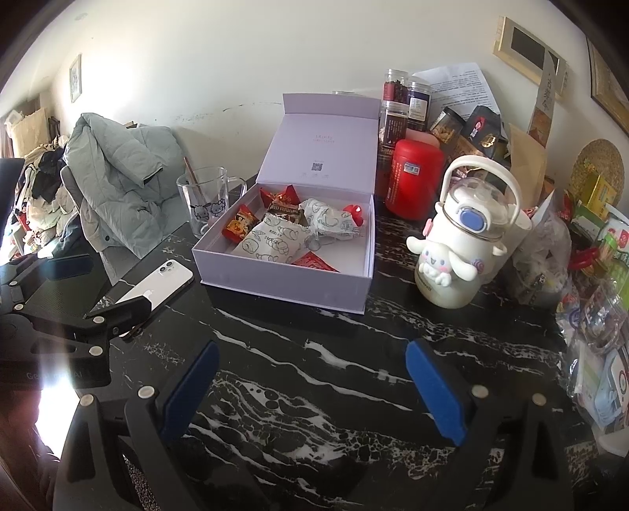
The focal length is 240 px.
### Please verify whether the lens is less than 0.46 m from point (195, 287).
Yes

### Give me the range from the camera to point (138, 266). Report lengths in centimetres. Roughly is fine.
Approx. 34 cm

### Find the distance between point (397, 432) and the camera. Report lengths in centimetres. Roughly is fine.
Approx. 18 cm

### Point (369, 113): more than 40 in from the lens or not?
No

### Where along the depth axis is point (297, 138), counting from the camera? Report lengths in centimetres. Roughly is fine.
Approx. 46 cm

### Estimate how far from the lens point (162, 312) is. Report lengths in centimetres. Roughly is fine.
Approx. 28 cm

